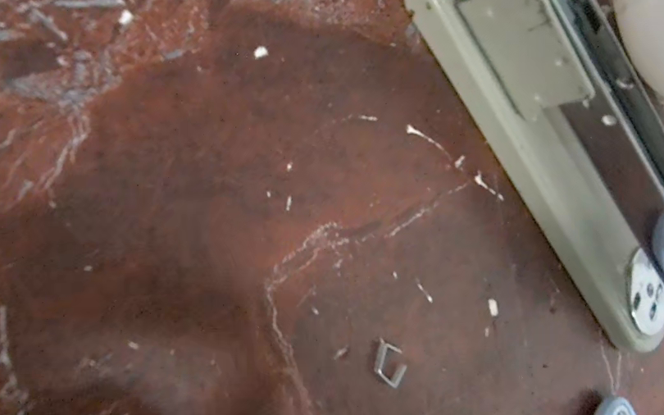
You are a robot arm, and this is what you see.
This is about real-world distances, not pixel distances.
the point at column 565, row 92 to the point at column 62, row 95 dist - 123 millimetres
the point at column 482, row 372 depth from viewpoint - 165 millimetres
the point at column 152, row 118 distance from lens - 102 millimetres
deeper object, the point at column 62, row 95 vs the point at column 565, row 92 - The point at column 565, row 92
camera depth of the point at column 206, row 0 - 110 millimetres
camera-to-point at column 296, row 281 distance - 124 millimetres
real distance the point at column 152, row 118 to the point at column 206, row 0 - 27 millimetres
